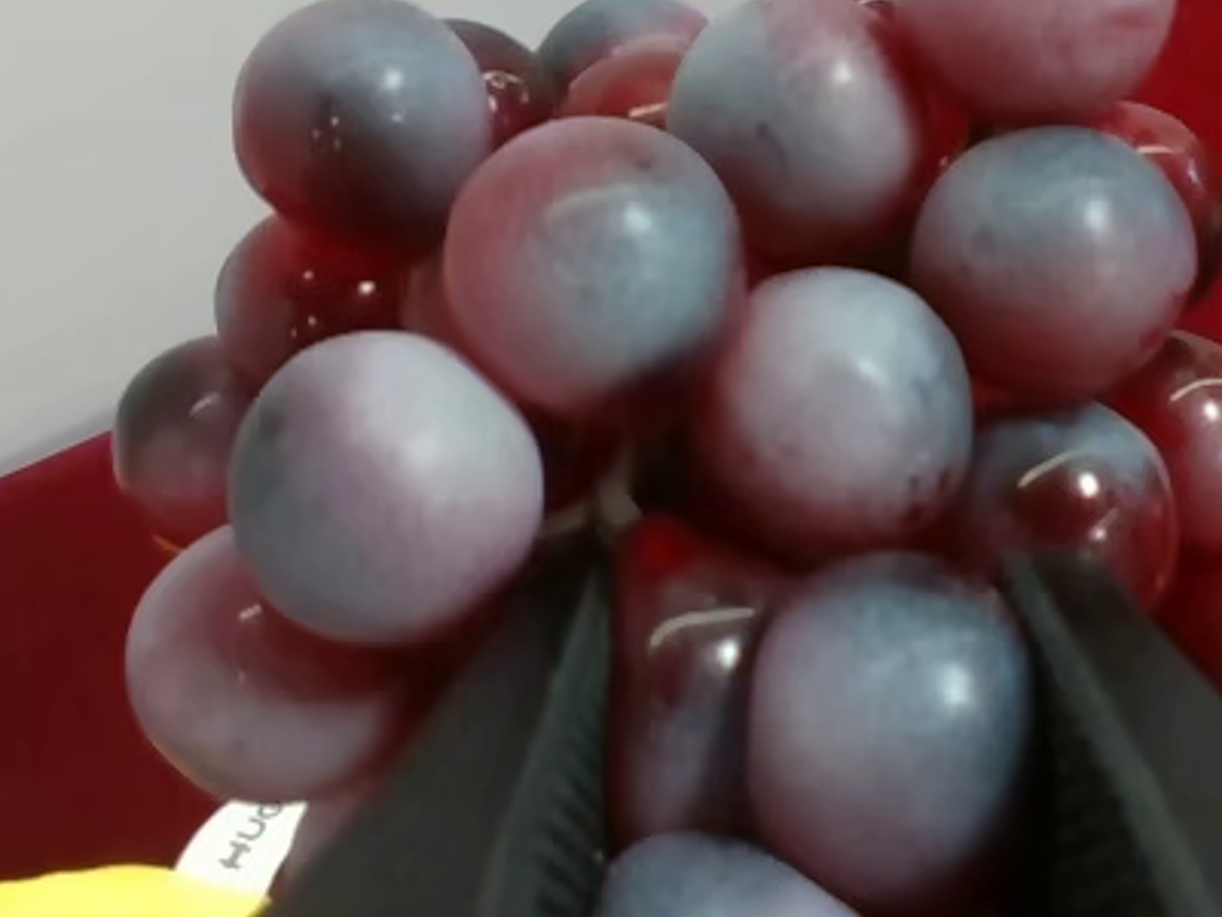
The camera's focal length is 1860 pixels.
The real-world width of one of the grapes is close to 0.6 inches.
